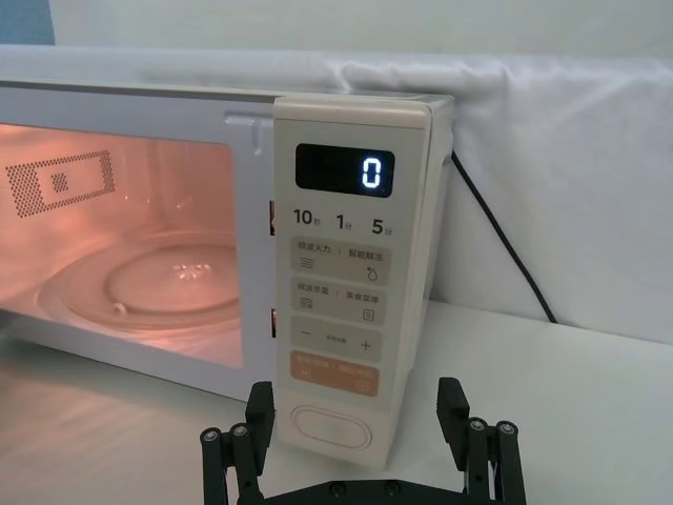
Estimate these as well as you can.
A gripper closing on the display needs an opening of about 2.3 centimeters.
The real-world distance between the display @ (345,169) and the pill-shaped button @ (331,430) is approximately 17.9 centimeters.
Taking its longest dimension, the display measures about 5.3 centimeters.
